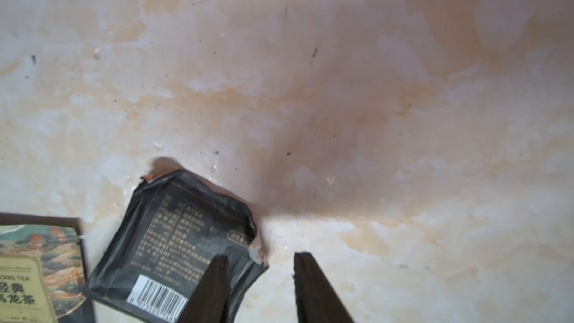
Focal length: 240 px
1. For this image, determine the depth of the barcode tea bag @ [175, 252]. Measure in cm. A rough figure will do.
12 centimetres
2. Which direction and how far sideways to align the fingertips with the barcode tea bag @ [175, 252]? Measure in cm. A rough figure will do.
left by 4 centimetres
